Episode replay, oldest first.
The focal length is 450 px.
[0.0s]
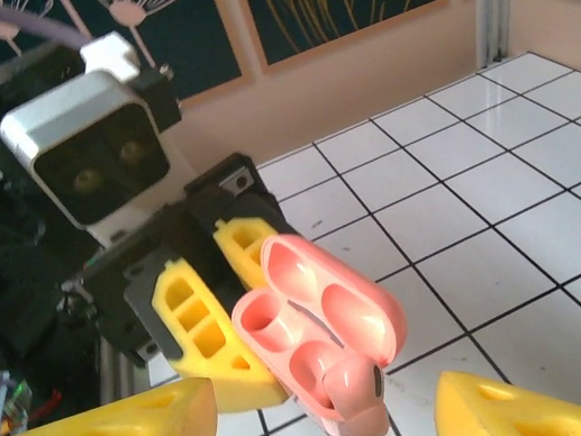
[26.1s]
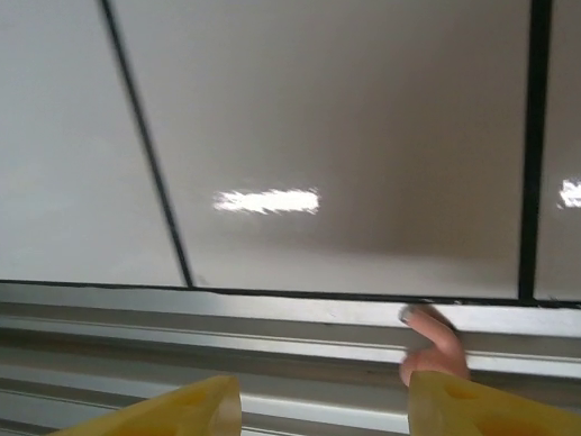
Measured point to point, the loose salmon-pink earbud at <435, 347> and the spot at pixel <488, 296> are 30 mm apart.
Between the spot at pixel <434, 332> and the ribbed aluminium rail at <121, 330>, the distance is 127 mm.
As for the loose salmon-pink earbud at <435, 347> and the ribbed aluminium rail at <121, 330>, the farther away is the ribbed aluminium rail.
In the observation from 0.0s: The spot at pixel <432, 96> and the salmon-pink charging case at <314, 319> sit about 660 mm from each other.
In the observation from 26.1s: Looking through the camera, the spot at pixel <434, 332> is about 130 mm away.
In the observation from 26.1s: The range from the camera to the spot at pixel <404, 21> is 94 mm.
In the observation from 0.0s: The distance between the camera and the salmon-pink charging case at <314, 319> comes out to 137 mm.
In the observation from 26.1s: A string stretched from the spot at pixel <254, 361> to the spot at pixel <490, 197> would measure 103 mm.
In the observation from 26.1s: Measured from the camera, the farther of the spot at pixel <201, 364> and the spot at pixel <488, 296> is the spot at pixel <201, 364>.
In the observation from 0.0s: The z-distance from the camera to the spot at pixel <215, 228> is 195 mm.
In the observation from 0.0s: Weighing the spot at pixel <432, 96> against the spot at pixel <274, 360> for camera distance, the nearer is the spot at pixel <274, 360>.
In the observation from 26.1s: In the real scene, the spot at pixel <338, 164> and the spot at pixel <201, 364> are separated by 102 mm, point to point.
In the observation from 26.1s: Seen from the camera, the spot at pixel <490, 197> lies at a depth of 102 mm.
